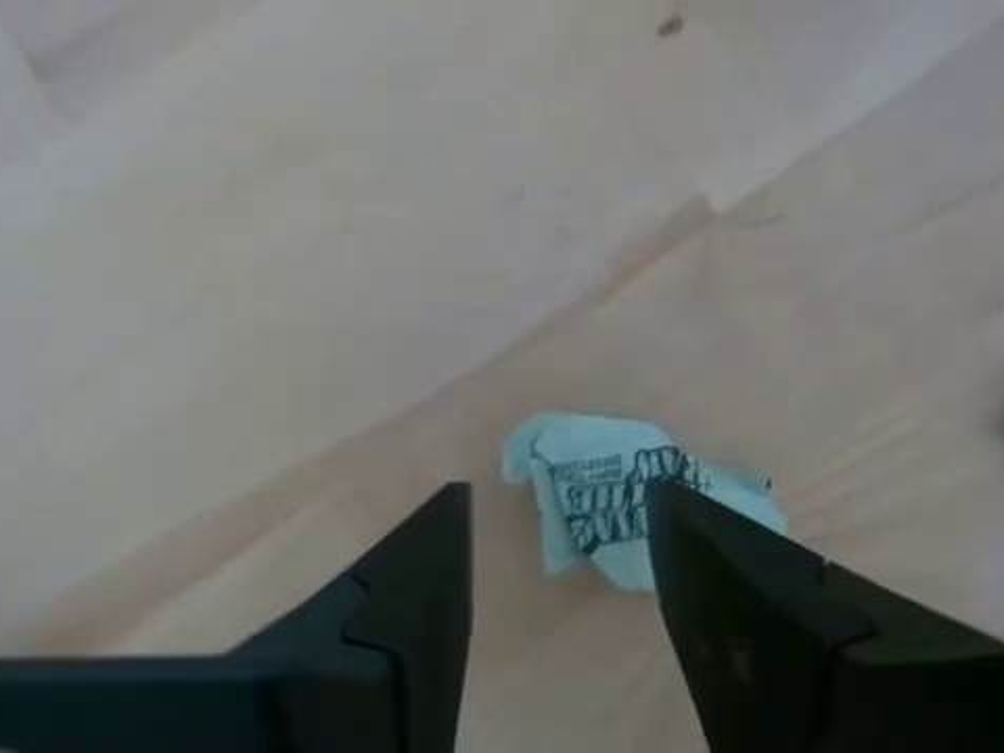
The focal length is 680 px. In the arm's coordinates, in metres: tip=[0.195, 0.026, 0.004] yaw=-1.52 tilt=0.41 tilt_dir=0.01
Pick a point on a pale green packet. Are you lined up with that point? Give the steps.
Pale green packet: pixel (592, 459)
Spot straight below the gripper: (548, 493)
Offset right in the image ≈ 0.008 m
Offset up in the image ≈ 0.007 m
Image right, in the arm's axes = (cos(yaw), sin(yaw)) = (cos(-1.52), sin(-1.52)) = (0.051, -0.999)
Image up, in the arm's axes = (-sin(yaw), cos(yaw)) = (0.999, 0.051)
Move = offset right × image right + offset up × image up = 0.008 × (0.051, -0.999) + 0.007 × (0.999, 0.051) = (0.007, -0.008) m
Goal = tip + move = (0.195, 0.026) + (0.007, -0.008) = (0.202, 0.018) m
Distance to move = √(0.007² + (-0.008)²) = 0.011 m
Lined up (within 0.02 m)? 0.011 < 0.02, so yes
